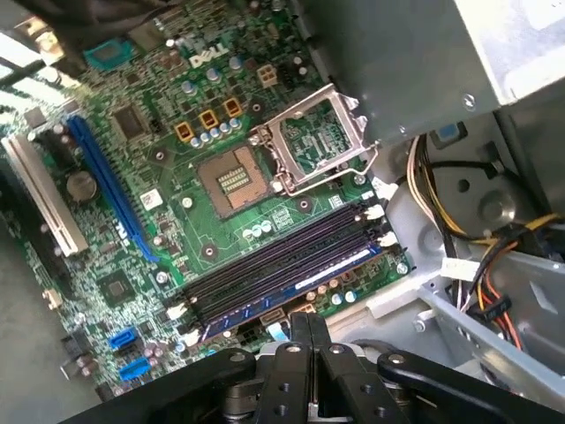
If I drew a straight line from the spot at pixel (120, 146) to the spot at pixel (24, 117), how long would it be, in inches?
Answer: 2.6 in
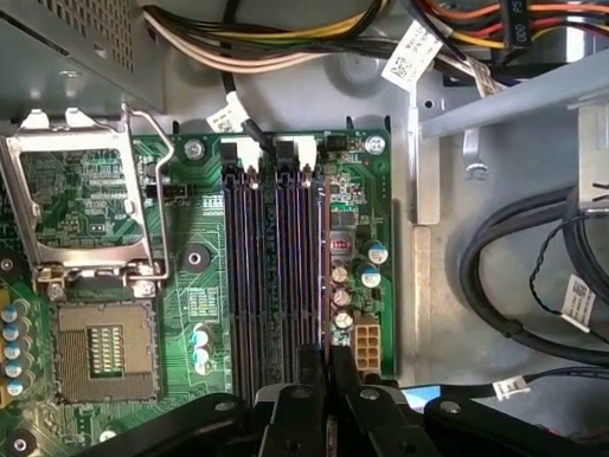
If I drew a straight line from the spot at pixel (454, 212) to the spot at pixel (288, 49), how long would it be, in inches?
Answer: 3.9 in
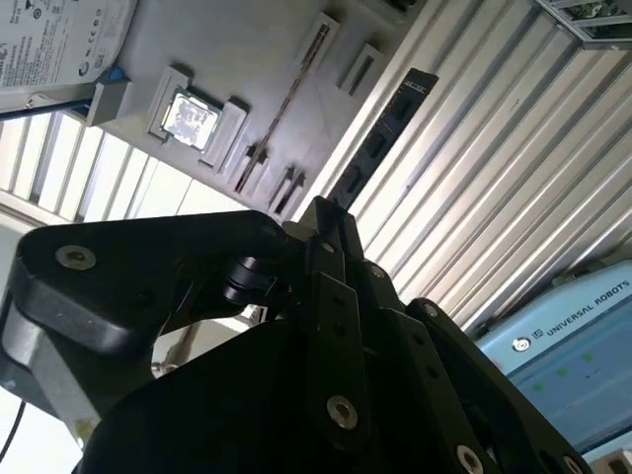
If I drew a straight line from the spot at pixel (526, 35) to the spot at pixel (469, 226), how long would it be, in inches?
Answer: 6.1 in
